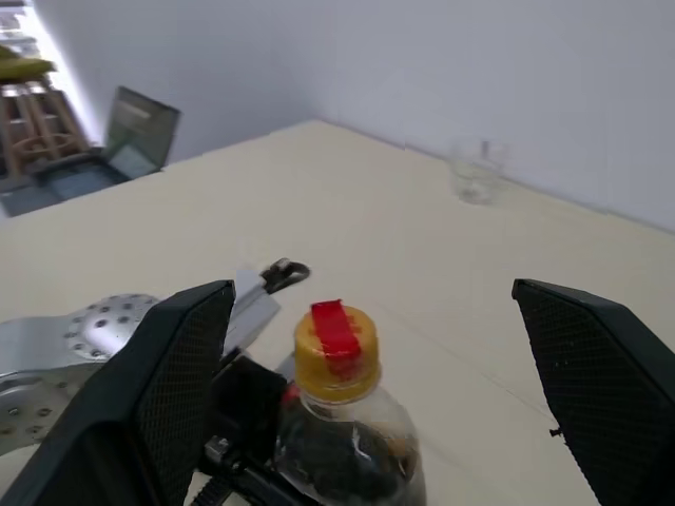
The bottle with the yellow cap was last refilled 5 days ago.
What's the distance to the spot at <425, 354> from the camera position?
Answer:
About 15.9 inches
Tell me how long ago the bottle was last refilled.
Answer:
5 days ago
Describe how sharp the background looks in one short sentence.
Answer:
The background is soft and somewhat blurry.
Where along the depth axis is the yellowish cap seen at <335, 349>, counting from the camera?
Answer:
About 4.8 inches
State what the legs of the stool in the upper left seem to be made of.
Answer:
Wood, by the look of it
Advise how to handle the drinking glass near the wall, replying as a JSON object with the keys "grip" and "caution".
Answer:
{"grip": "gentle, around the sides", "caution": "it may be fragile, so avoid squeezing hard or knocking it over"}
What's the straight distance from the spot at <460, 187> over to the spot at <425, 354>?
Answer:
About 13.9 inches
